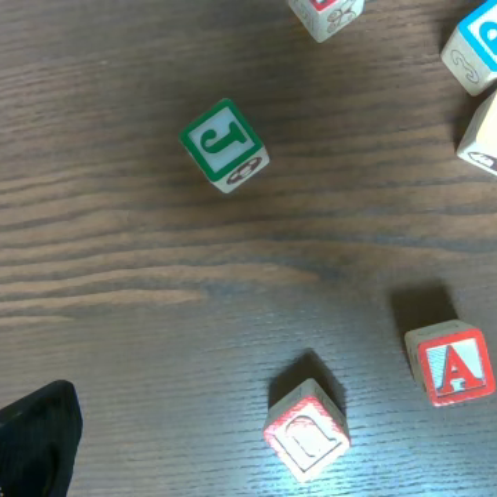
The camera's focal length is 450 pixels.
**How should the gripper move sideways to line up with the block at <496, 36>: to the left or to the right?**
right

**i'm wondering: would 8.3 cm forward take the fingertips past the block at <496, 36>? Reply YES or NO.**
NO

